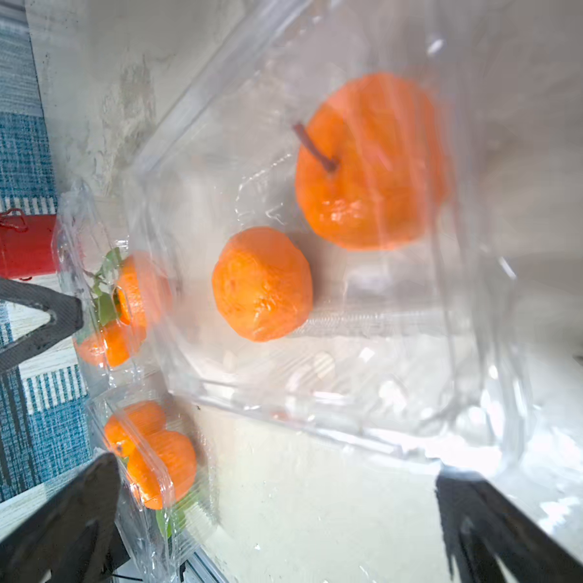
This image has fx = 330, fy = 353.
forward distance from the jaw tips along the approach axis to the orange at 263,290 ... 0.083 meters
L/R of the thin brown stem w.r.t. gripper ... right
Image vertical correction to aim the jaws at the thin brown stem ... up
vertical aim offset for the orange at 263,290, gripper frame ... 0.014 meters up
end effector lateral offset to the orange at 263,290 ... 0.009 meters to the left
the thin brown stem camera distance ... 0.132 meters
